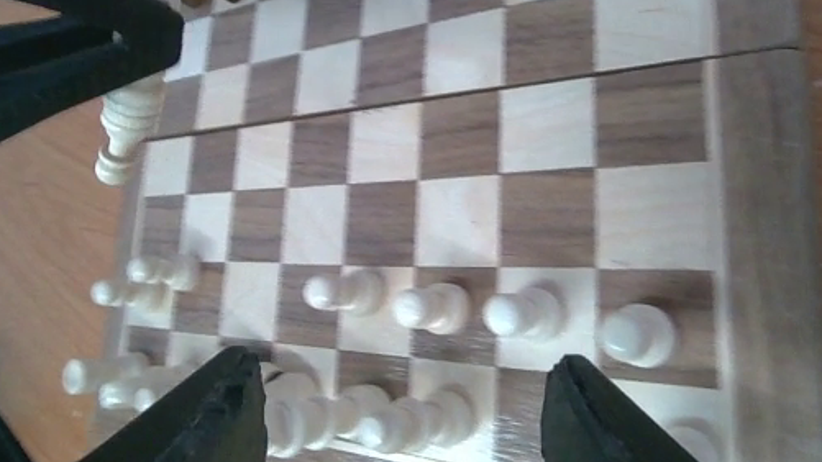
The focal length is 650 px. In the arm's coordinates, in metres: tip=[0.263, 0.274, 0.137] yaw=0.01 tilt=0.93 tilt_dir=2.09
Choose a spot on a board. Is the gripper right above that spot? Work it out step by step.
Board: pixel (497, 100)
Where the gripper would land: (613, 364)
Error right in the picture ≈ -0.029 m
Error up in the picture ≈ 0.083 m
Picture right, in the arm's axes = (cos(yaw), sin(yaw)) = (cos(0.01), sin(0.01)) = (1.000, 0.010)
Picture up, in the arm's axes = (-sin(yaw), cos(yaw)) = (-0.010, 1.000)
Move = error right × picture right + error up × picture up = -0.029 × (1.000, 0.010) + 0.083 × (-0.010, 1.000) = (-0.030, 0.083) m
New position = tip + move = (0.263, 0.274) + (-0.030, 0.083) = (0.233, 0.357) m
Distance to move = √((-0.030)² + 0.083²) = 0.088 m
Lined up (within 0.02 m)? 0.088 ≥ 0.02, so no
